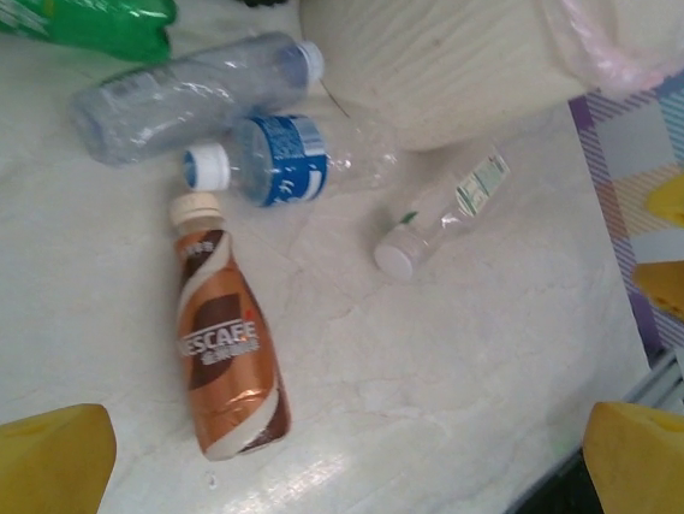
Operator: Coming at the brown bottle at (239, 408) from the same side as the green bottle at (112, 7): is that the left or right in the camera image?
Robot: left
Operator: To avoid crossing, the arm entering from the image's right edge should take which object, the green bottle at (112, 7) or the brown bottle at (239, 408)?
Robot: the brown bottle
